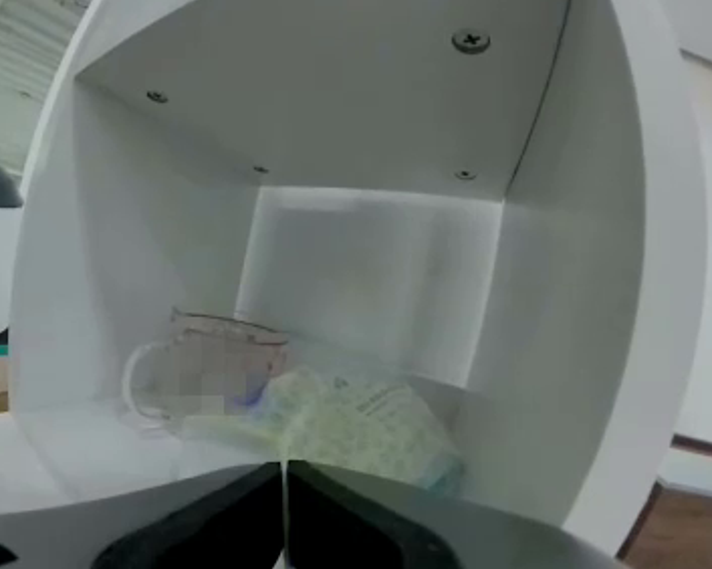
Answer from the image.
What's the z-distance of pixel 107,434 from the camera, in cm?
14.5 centimeters.
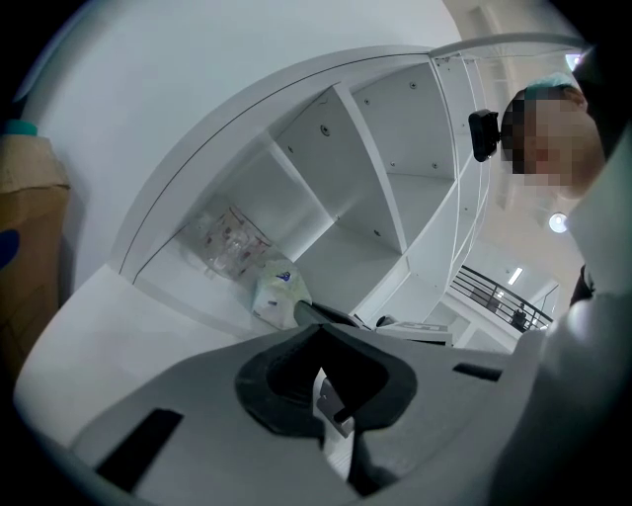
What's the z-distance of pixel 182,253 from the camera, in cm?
15.4 centimeters.
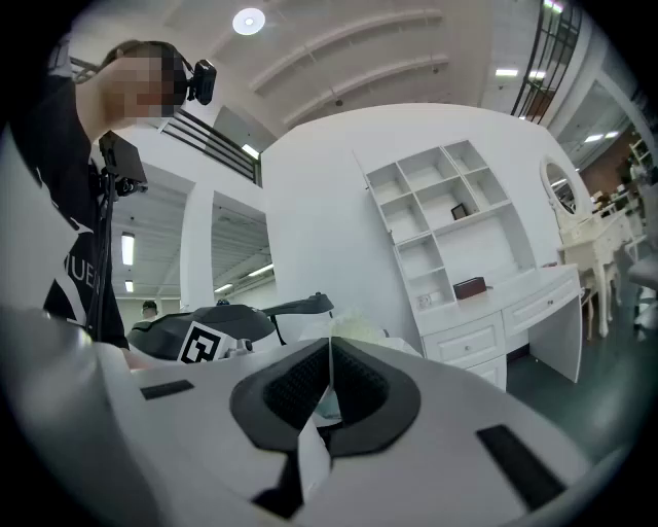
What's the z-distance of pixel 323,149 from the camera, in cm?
174.9 centimeters.
